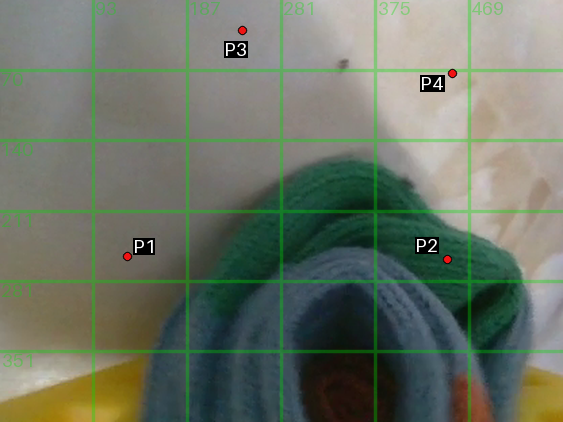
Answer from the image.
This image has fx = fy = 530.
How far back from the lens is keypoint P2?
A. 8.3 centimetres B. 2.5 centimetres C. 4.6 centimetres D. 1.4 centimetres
A.
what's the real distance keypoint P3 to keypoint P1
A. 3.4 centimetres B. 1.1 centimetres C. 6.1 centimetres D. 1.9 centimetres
A.
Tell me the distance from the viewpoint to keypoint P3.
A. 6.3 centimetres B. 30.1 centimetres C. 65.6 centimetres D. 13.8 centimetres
A.
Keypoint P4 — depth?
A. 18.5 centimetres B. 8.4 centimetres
B.
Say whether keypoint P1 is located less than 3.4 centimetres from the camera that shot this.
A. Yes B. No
B.
